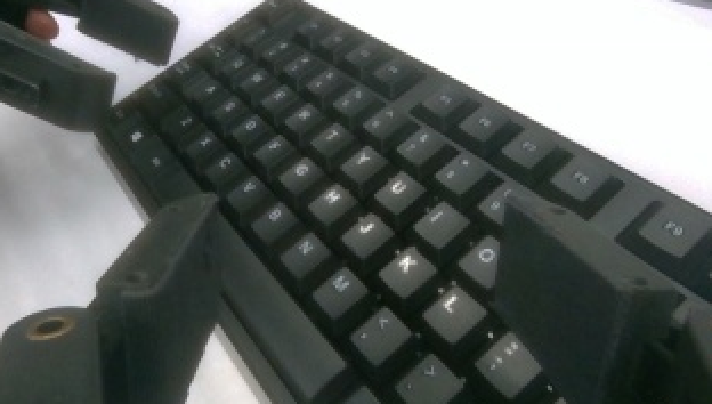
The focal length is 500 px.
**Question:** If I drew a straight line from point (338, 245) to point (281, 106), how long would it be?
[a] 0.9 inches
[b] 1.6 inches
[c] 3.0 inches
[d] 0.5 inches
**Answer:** c

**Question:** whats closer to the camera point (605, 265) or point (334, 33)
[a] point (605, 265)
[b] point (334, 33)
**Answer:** a

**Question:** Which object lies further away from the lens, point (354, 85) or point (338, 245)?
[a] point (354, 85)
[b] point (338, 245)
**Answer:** a

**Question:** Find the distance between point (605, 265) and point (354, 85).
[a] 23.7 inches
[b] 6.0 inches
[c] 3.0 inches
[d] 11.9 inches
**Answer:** b

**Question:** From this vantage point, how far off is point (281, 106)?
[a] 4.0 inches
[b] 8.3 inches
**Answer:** b

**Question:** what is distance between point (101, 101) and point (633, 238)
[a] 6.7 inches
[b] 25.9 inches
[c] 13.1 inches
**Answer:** a

